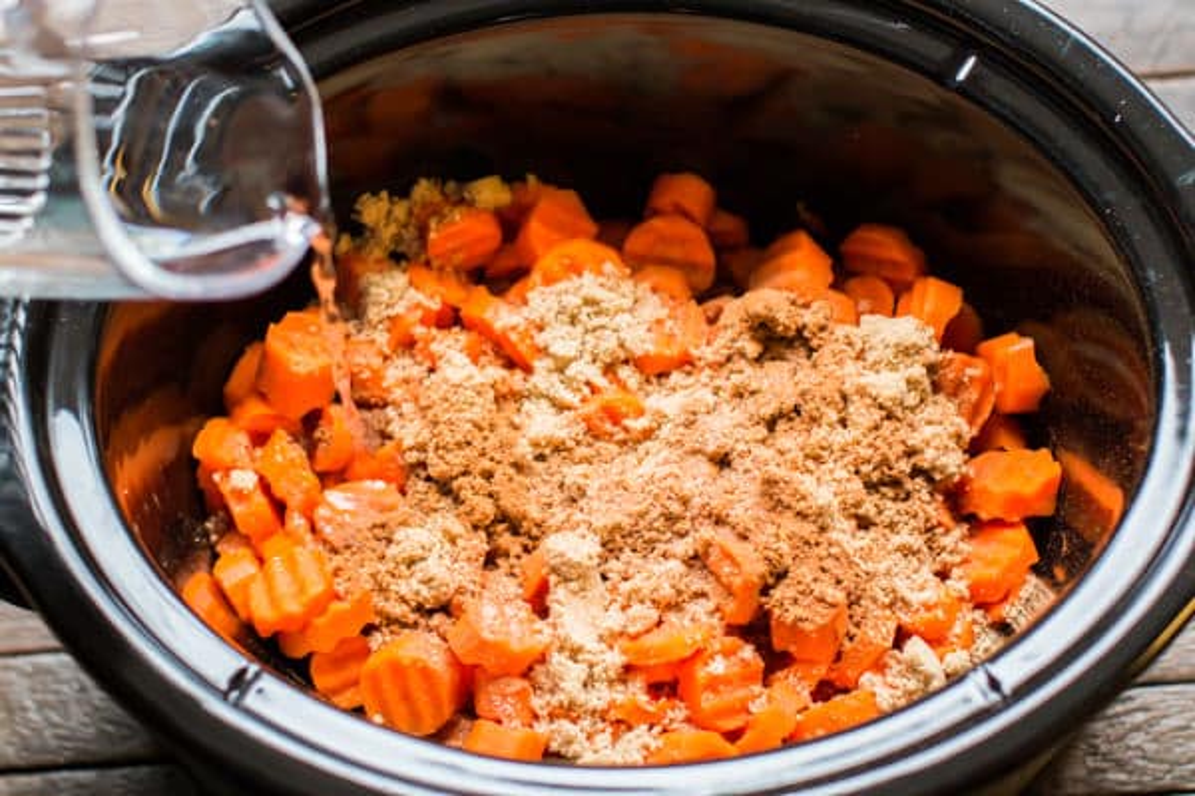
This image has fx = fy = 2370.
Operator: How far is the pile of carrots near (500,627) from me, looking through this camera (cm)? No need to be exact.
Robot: 63
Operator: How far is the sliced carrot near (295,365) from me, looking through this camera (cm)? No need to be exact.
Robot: 67
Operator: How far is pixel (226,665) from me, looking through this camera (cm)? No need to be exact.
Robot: 56
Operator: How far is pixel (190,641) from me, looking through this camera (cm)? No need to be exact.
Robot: 57
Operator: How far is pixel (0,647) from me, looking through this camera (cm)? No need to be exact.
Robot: 70
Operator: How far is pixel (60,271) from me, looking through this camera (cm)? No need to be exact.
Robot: 56
